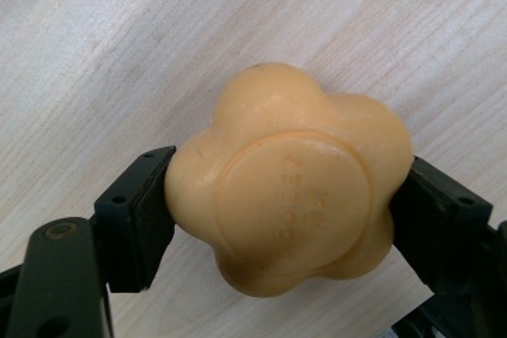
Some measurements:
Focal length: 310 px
Q1. Compared to 100 mm, is the flower-shaped soap wider?
A1. No.

Q2. What distance is the flower-shaped soap from the camera at?
A2. 72 mm.

